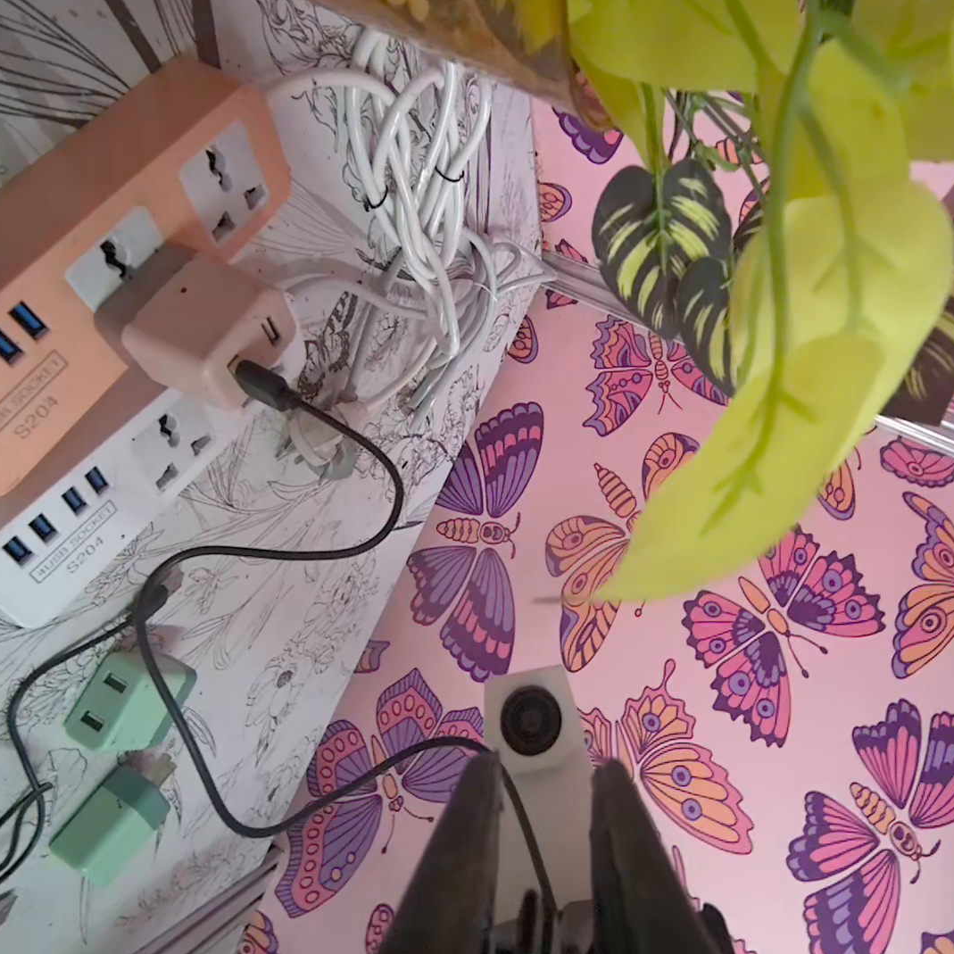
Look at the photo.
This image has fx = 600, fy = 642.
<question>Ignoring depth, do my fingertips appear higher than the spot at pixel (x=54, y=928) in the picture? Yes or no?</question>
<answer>yes</answer>
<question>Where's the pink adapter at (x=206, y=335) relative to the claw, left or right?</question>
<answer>left</answer>
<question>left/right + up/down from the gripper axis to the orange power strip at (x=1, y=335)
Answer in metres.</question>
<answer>left: 0.161; up: 0.037</answer>
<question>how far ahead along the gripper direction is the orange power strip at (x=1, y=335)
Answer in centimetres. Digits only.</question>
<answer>10.9</answer>
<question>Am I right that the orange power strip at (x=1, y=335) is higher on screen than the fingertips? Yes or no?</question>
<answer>yes</answer>
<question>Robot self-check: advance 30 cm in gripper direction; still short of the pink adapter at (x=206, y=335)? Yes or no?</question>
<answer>no</answer>
